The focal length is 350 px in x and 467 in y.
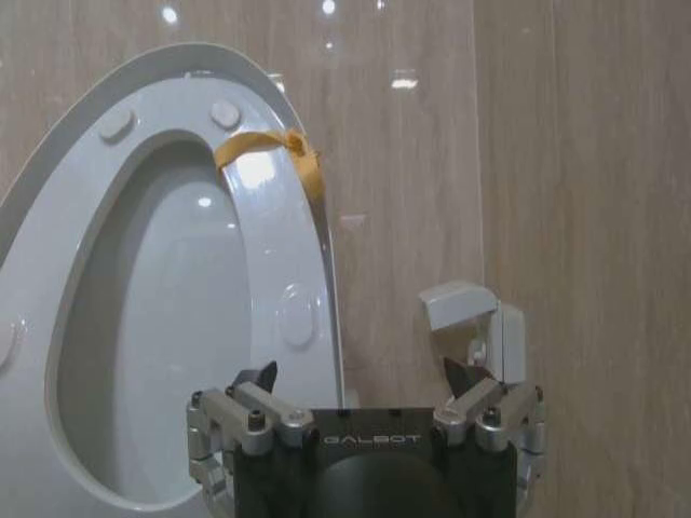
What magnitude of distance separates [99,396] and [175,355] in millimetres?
84

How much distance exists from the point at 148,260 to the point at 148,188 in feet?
0.21

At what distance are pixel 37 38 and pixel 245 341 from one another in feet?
2.30

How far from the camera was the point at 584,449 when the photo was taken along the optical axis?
1.385 feet

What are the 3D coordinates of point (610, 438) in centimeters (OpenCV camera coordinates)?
(28.6, 14.1, 38.2)

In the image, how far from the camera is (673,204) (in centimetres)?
30.3

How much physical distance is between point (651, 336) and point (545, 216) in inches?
7.58

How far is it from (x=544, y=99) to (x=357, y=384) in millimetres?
451

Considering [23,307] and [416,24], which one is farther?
[416,24]

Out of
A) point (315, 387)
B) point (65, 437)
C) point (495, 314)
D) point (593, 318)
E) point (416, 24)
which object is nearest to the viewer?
point (315, 387)

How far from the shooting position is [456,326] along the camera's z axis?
24.90 inches

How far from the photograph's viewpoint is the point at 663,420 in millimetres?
319

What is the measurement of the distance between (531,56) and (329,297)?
1.409 feet

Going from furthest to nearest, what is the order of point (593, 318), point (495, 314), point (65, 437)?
point (495, 314) → point (593, 318) → point (65, 437)

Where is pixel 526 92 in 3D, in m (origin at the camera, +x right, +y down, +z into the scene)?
(0.269, -0.200, 0.531)

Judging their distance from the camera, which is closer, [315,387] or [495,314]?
[315,387]

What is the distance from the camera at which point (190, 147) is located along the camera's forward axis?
42.1 centimetres

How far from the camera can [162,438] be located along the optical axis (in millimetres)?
389

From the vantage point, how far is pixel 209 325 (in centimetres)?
40.4

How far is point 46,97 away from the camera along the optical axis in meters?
0.68

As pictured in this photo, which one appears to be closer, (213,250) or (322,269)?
(322,269)

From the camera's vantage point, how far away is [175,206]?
42.7 cm

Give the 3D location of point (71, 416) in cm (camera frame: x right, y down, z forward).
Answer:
(-28.9, 11.6, 36.1)
